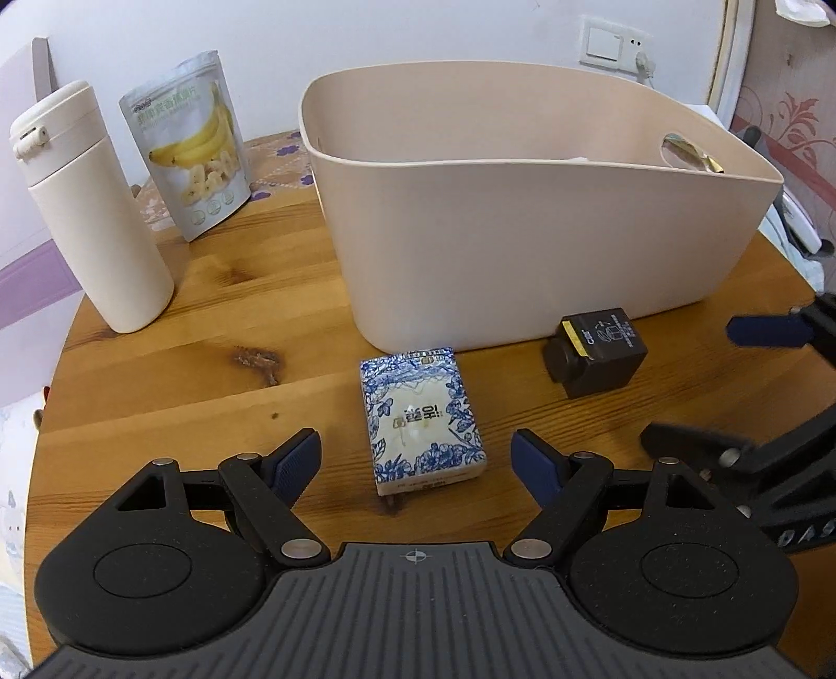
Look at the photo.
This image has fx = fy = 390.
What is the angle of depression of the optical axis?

51°

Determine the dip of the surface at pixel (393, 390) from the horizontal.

1°

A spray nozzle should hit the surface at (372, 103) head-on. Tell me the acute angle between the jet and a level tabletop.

4°

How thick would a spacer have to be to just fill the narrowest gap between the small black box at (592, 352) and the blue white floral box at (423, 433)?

5cm

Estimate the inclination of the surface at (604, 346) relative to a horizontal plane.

2°

